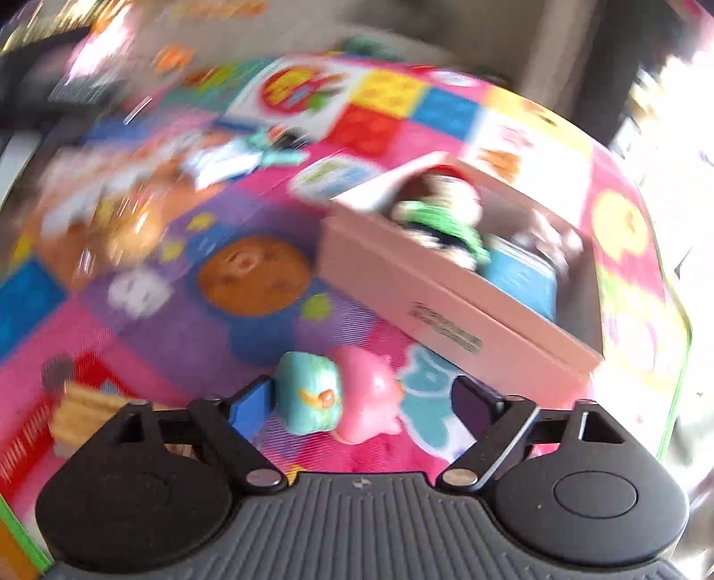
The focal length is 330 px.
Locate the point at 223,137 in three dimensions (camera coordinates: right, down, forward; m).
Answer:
(-0.207, -0.246, 0.425)

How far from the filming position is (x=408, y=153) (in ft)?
1.508

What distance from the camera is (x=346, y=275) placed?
245 mm

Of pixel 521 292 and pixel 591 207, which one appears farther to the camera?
pixel 591 207

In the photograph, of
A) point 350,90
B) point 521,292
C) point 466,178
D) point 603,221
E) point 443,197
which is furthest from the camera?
point 350,90

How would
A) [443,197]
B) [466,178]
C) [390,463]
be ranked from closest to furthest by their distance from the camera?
1. [390,463]
2. [443,197]
3. [466,178]

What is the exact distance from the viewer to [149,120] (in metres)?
0.473

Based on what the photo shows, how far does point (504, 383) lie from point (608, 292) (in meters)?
0.299

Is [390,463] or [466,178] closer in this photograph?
[390,463]

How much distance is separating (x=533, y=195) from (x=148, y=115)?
0.719 metres

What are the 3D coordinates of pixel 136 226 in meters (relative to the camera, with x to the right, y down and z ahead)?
(-0.174, -0.058, 0.211)

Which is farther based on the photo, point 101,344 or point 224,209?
point 224,209

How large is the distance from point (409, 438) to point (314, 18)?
154.5cm

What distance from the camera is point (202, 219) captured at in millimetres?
282

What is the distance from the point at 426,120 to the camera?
46.5cm

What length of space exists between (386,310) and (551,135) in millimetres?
480

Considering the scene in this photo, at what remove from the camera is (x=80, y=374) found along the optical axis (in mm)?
153

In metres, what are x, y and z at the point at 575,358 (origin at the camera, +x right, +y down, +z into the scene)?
(0.137, 0.037, 0.180)

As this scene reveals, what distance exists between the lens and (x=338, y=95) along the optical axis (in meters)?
0.480

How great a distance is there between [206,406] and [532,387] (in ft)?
0.678

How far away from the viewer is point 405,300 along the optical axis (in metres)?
0.224

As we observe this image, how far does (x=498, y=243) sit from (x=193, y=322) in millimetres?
263

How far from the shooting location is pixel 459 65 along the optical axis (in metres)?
0.910
